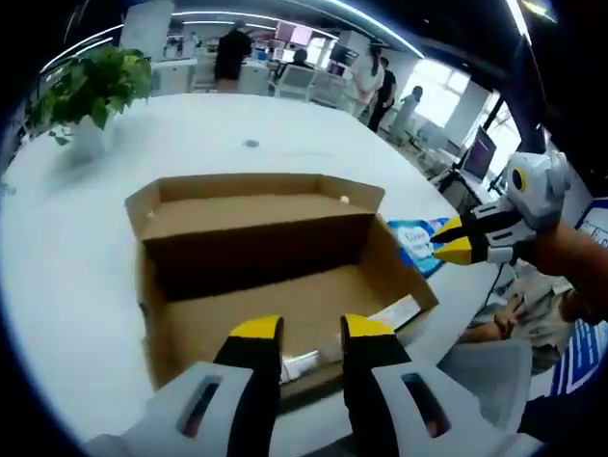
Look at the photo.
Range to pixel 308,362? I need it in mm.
176mm
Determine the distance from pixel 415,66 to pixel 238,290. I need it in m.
5.989m
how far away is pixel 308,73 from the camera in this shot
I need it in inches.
79.1in
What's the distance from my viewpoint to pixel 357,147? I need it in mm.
686mm
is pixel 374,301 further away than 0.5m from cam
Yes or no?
no
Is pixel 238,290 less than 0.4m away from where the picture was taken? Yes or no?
yes
